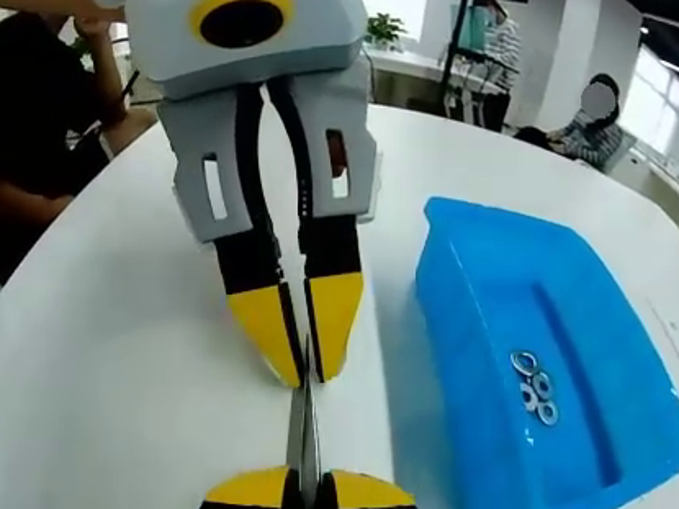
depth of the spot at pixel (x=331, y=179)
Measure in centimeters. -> The camera is 12.7 cm from the spot at pixel (x=331, y=179).
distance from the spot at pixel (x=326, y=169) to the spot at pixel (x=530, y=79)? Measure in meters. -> About 4.680 m apart.
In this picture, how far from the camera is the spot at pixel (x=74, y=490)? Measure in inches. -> About 3.2 in.
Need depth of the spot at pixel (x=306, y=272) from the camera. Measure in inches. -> It's 5.1 in away.
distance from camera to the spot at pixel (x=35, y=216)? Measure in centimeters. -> 43.7 cm from the camera.
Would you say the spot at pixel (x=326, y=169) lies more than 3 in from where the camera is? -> Yep.
